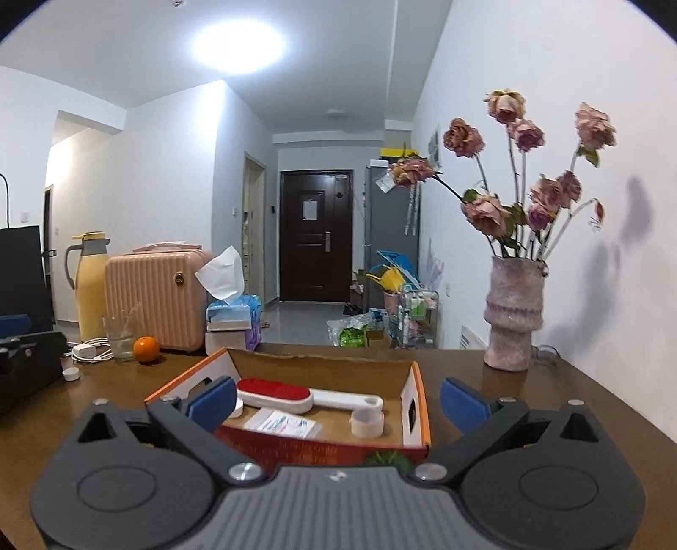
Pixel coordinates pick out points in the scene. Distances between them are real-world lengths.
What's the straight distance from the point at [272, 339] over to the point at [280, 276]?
1.91 m
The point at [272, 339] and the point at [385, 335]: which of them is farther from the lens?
the point at [272, 339]
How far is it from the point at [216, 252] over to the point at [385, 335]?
1.77 m
